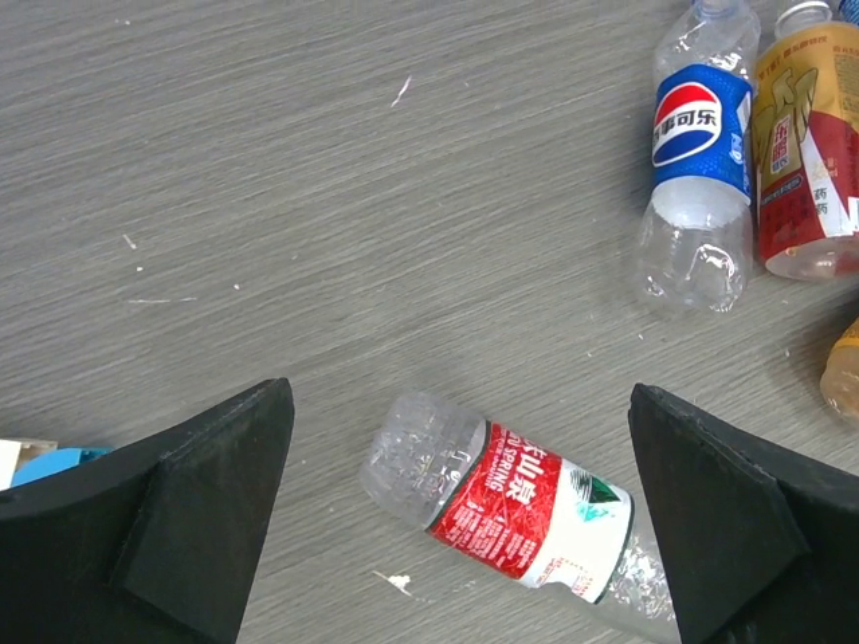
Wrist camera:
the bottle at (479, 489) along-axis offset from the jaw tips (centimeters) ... 3.1
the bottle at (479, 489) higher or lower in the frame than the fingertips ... lower
